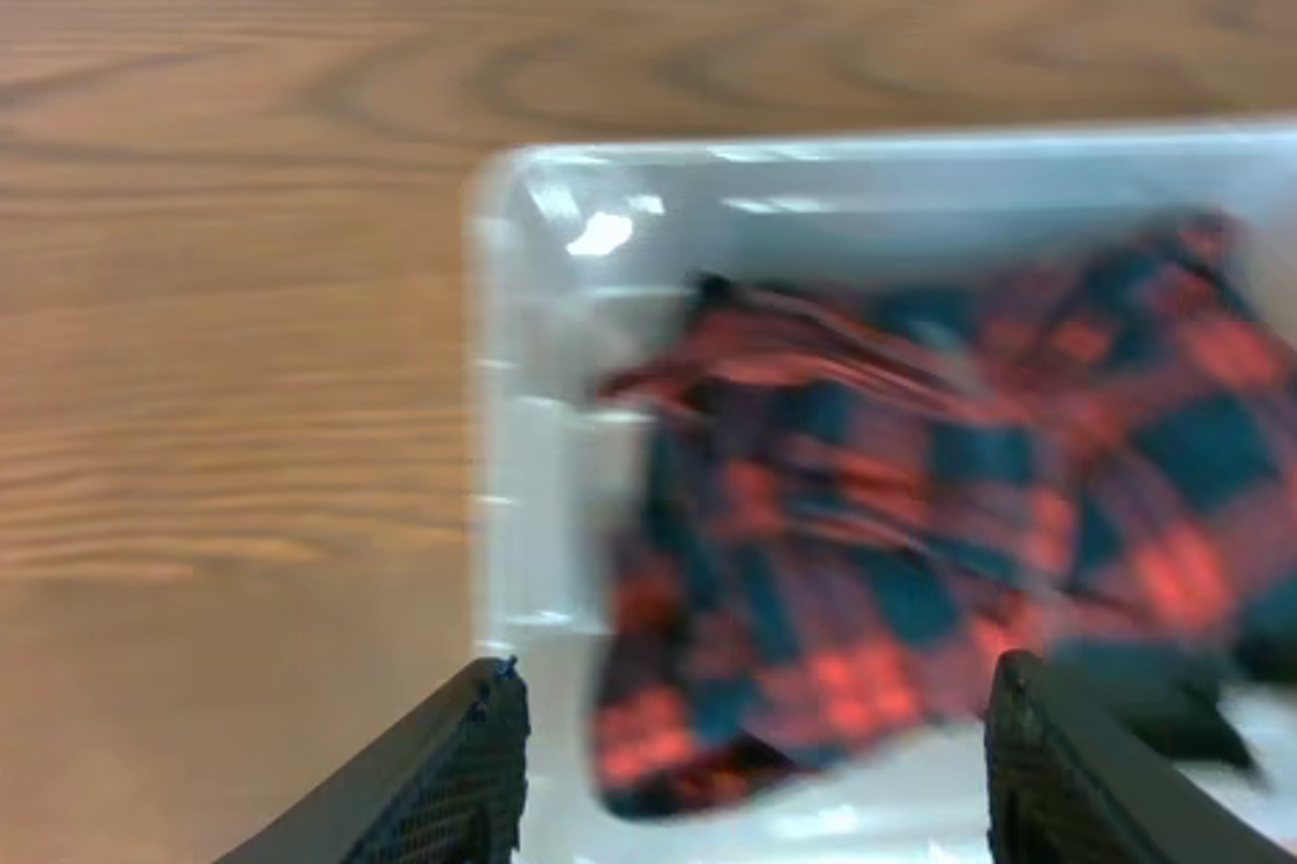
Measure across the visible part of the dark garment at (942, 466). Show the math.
Real size ~ 30.9 cm
Edges: (613, 576), (1293, 350)
Apparent size = sqrt((1293 - 613)**2 + (576 - 350)**2) = 717 px
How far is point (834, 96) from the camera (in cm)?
52.2
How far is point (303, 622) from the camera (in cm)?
43.8
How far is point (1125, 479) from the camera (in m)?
0.356
